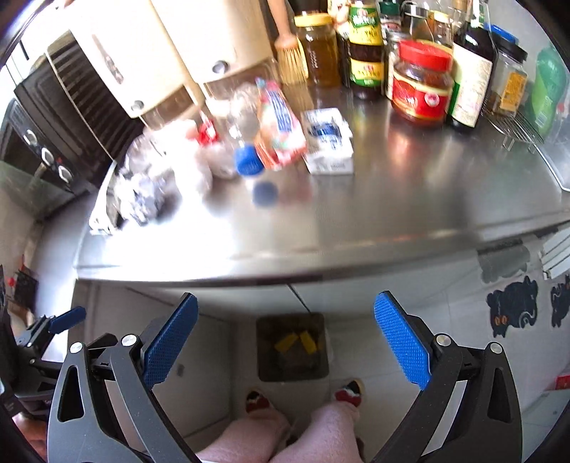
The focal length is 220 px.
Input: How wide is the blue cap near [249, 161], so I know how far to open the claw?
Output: I'd put it at 2.6 cm.
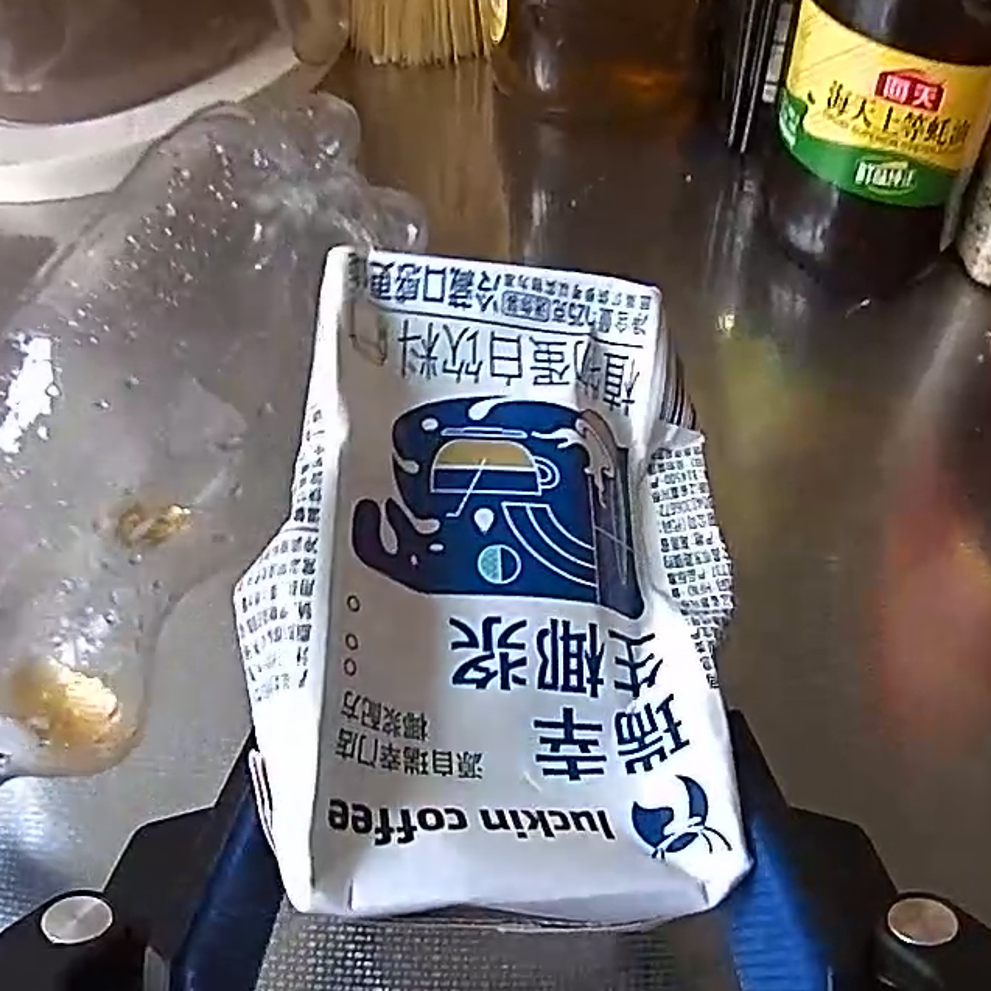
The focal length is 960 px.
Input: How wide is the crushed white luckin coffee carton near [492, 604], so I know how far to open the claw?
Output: I'd put it at 5.0 cm.
